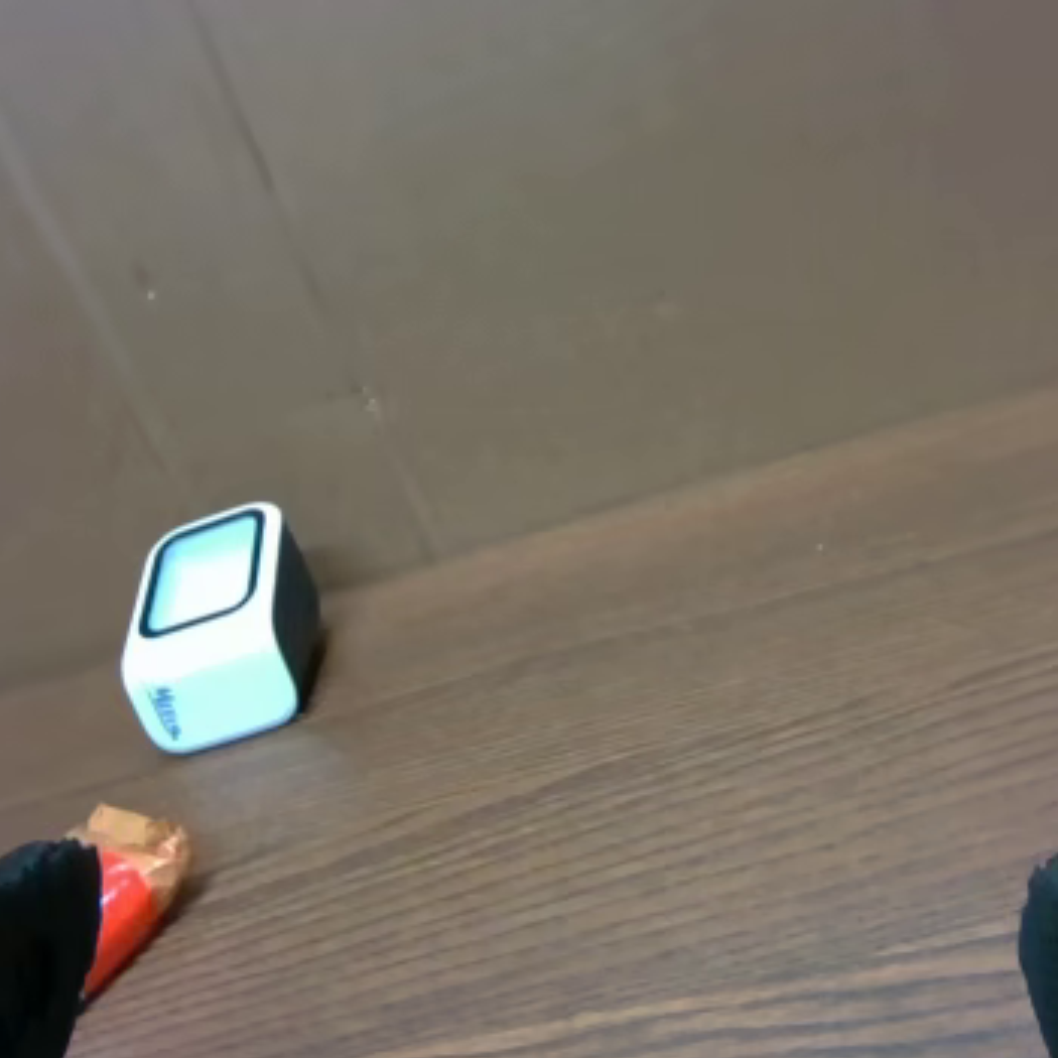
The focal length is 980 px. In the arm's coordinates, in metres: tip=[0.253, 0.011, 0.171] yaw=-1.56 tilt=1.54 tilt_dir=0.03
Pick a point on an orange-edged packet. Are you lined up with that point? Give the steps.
Orange-edged packet: at (140, 844)
Where the gripper would land if lowered straight down: below the picture
Offset right in the picture: about -0.259 m
Offset up in the picture: about 0.258 m
Picture right, in the arm's axes = (cos(yaw), sin(yaw)) = (cos(-1.56), sin(-1.56)) = (0.011, -1.000)
Picture up, in the arm's axes = (-sin(yaw), cos(yaw)) = (1.000, 0.011)
Move = offset right * picture right + offset up * picture up = -0.259 * (0.011, -1.000) + 0.258 * (1.000, 0.011) = (0.255, 0.262) m
Goal = tip + move = (0.253, 0.011) + (0.255, 0.262) = (0.508, 0.273) m
Distance to move = sqrt(0.255^2 + 0.262^2) = 0.366 m
Lined up (within 0.02 m)? 0.366 >= 0.02, so no
